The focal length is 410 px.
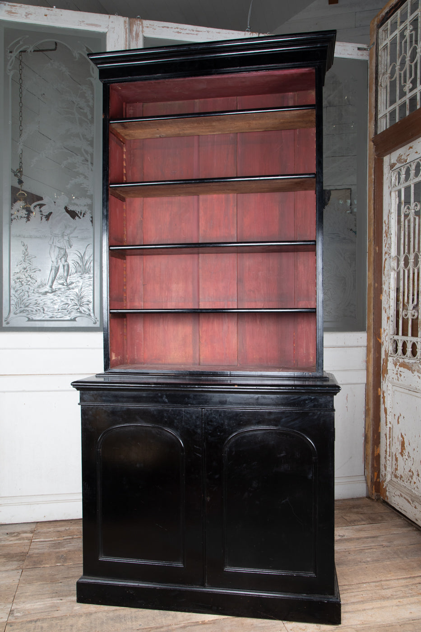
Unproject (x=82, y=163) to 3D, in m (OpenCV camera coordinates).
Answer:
(-0.88, -1.05, 2.82)

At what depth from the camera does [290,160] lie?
93.5 inches

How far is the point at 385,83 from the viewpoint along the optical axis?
290cm

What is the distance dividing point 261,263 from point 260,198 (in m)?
0.38

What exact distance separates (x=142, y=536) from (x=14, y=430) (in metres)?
1.35

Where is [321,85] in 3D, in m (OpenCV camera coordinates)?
(0.55, -1.14, 2.04)

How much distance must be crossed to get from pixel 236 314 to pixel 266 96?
1272mm

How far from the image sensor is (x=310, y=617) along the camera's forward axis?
181 centimetres

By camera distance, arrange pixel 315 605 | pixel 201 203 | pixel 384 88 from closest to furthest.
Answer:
pixel 315 605 → pixel 201 203 → pixel 384 88

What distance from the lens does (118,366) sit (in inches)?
88.9

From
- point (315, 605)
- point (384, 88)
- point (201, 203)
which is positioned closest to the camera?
point (315, 605)

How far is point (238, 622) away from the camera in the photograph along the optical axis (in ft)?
5.97

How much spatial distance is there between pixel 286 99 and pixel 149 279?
130cm

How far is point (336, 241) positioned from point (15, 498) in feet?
9.47

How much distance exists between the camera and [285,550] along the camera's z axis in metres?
1.86

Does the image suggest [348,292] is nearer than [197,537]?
No

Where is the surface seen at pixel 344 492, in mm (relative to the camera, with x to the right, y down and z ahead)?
(1001, 1312, 3055)

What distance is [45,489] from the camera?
9.25 feet

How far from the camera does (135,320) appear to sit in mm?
2479

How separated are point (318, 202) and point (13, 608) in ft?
7.79

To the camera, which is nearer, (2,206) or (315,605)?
(315,605)

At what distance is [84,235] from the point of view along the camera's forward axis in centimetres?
283
